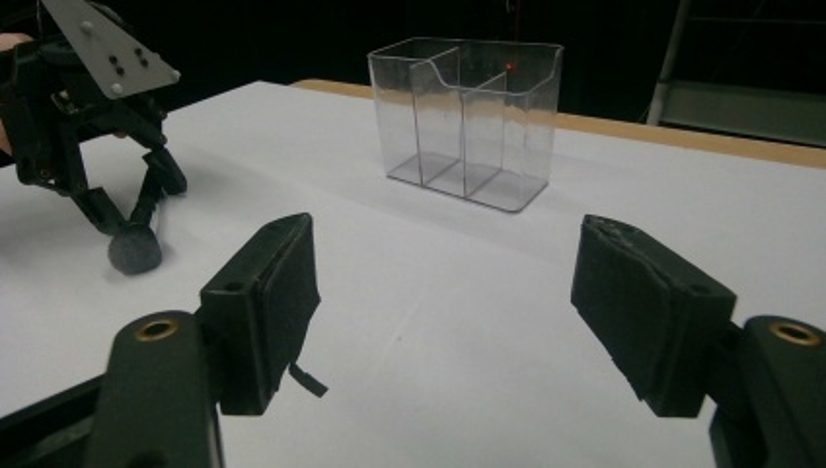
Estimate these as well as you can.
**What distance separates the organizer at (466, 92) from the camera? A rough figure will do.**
27 cm

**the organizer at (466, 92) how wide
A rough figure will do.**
13 cm

